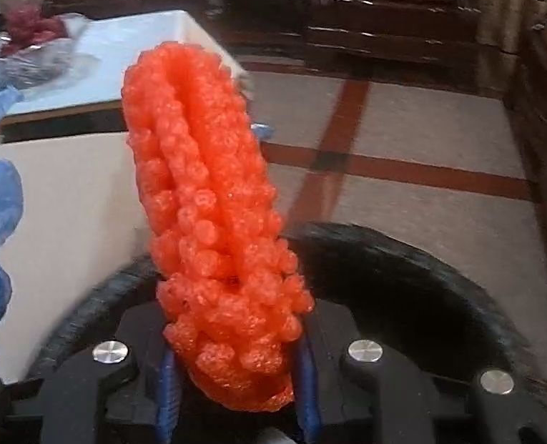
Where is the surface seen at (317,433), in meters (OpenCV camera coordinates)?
(0.008, 0.038, 0.073)

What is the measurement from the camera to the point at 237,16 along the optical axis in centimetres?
228.6

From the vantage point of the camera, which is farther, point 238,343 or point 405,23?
point 405,23

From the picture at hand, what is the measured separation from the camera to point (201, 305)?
8.7cm

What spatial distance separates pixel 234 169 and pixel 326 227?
0.266 meters

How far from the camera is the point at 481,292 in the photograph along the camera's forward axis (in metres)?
0.302

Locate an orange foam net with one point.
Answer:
[206, 211]

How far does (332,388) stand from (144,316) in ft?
0.150

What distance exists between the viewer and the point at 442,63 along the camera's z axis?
174.7 centimetres

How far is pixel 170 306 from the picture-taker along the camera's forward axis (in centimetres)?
9.2

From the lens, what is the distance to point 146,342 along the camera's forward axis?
89 mm

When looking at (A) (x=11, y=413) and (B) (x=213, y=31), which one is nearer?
(A) (x=11, y=413)

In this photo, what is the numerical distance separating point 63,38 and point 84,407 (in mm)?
800

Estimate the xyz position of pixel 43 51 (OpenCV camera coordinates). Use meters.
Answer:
(-0.411, -0.296, 0.664)

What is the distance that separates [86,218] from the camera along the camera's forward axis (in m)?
0.428

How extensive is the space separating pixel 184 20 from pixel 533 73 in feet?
3.875

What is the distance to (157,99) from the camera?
113 mm
